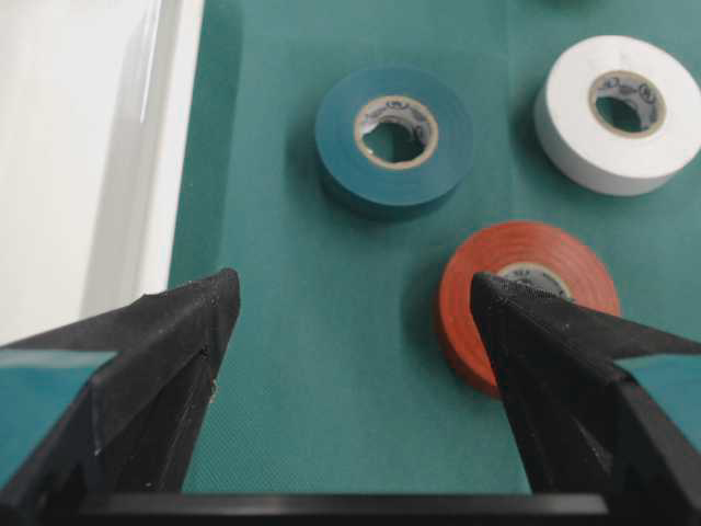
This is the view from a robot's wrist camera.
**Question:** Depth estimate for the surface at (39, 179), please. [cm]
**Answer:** Depth: 29.6 cm.

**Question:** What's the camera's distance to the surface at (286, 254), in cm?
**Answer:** About 29.5 cm.

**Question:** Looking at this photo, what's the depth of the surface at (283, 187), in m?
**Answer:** The depth is 0.306 m.

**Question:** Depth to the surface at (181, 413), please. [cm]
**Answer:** 13.5 cm.

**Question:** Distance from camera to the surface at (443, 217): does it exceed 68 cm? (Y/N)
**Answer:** N

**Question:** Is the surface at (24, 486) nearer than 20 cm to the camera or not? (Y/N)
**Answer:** Y

